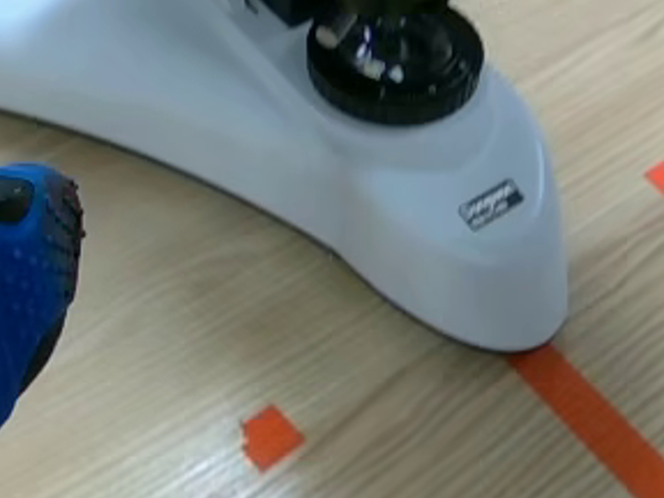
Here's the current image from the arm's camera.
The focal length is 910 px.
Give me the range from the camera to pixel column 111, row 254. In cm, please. ~37.4 centimetres
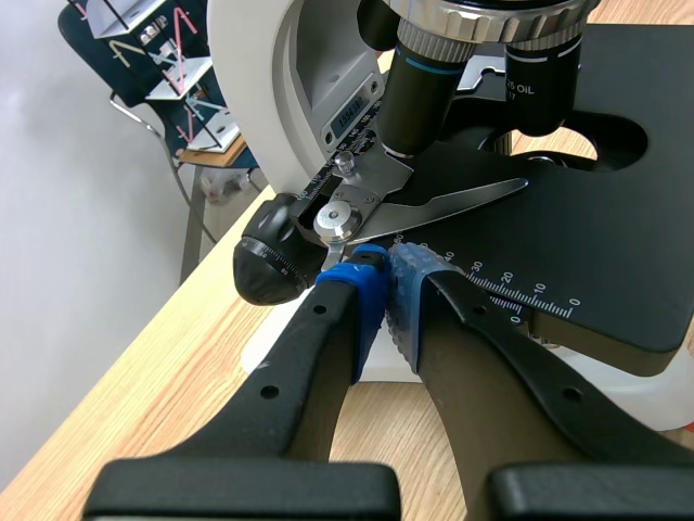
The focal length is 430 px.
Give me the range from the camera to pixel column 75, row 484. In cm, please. ~35.7 centimetres
